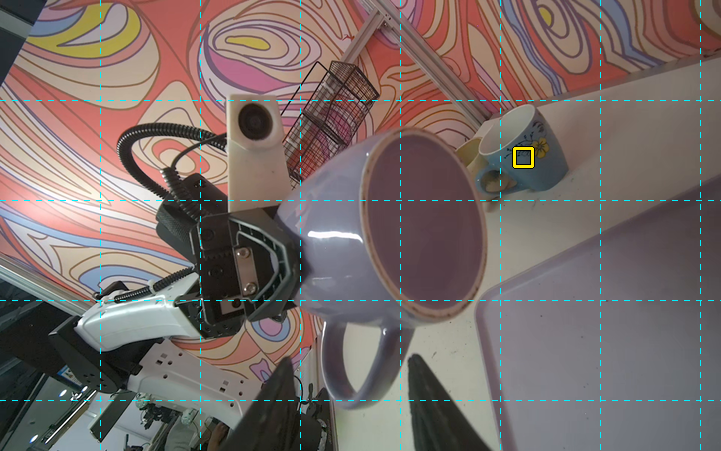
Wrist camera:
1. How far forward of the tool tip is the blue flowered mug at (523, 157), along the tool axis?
roughly 28.0 cm
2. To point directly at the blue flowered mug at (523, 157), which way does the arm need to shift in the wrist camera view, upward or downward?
up
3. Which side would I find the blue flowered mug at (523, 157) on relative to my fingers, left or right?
right
